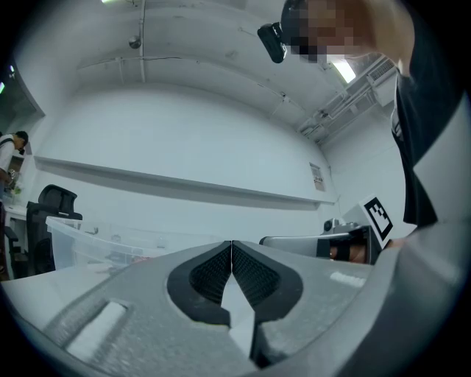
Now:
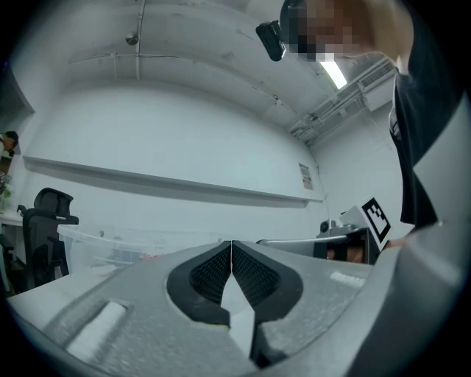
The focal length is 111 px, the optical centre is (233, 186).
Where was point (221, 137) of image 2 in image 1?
[227, 136]
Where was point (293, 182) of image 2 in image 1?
[303, 183]
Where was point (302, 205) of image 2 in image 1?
[313, 207]
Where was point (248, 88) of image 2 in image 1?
[254, 86]
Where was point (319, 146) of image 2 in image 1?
[330, 145]
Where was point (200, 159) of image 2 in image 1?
[205, 158]
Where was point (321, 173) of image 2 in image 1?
[333, 173]
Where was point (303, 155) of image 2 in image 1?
[314, 155]
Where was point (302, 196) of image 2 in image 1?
[313, 198]
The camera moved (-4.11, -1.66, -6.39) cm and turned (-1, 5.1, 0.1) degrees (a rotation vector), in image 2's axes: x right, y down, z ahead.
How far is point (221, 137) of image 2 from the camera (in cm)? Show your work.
Match in image 1: (227, 136)
Lens distortion: small
Corrected for the turn = (227, 136) rotated by (1, -5.1, -0.1) degrees = (217, 133)
Shift in x = 217 − 221 = -4 px, too small to triangulate
Estimated depth ≈ 137.5 cm
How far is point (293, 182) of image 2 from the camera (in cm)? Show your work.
Match in image 1: (303, 183)
Lens distortion: too large to triangulate
Estimated depth ≈ 179.0 cm
